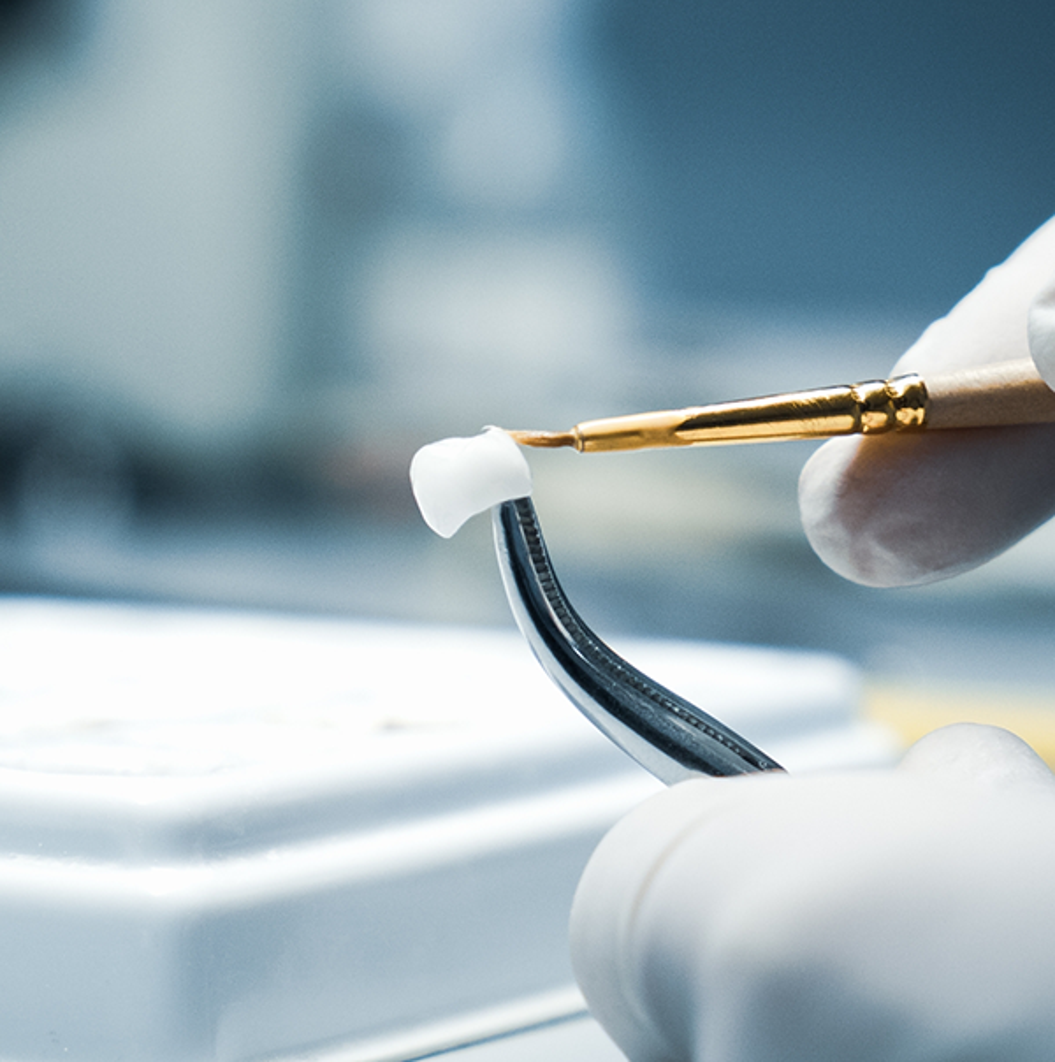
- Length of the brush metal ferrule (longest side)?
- 2.8 cm.
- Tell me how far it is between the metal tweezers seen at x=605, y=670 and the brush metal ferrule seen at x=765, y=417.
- 2.4 cm.
